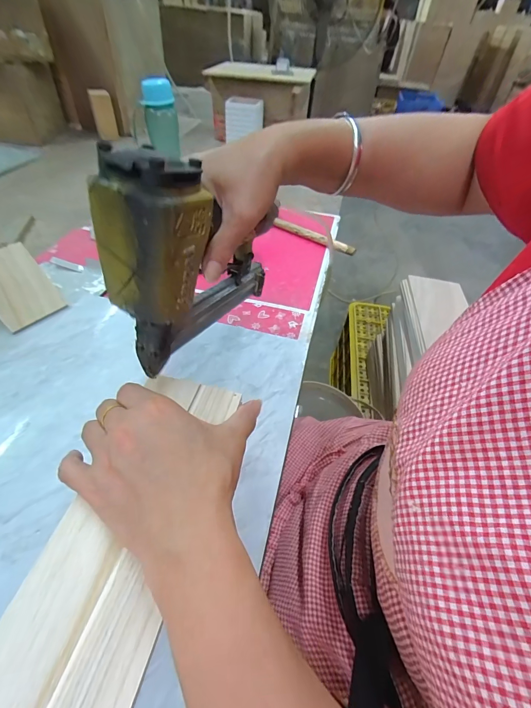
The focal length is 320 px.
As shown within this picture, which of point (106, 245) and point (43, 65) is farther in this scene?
point (43, 65)

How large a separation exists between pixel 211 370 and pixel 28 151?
107.1cm

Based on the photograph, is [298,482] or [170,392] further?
[298,482]

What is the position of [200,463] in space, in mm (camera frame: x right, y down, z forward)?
(-41, 69, 205)

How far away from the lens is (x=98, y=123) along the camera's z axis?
3.947 ft

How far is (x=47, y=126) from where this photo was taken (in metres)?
1.151

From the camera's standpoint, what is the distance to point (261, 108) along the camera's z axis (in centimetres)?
112.7

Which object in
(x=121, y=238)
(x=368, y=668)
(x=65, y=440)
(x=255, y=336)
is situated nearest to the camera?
(x=121, y=238)

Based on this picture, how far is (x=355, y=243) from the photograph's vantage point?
194.4 centimetres

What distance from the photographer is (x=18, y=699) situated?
0.531 ft

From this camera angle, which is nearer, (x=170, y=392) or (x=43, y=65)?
(x=170, y=392)

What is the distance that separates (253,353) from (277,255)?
0.970ft

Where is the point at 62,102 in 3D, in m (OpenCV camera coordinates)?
(-0.713, -0.883, 1.142)

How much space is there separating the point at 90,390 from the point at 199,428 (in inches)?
10.57

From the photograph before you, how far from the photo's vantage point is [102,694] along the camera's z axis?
6.53 inches

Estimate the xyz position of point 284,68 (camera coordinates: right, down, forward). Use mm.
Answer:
(68, -1005, 1142)

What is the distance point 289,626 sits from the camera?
30.3cm

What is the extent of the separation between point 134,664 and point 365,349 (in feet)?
3.273

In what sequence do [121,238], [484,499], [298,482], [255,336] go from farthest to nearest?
[255,336], [298,482], [121,238], [484,499]

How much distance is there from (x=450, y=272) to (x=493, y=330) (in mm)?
2240

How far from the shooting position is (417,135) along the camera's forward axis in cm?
29.2

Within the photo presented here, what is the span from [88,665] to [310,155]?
0.374 meters

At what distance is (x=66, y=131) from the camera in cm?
121.9
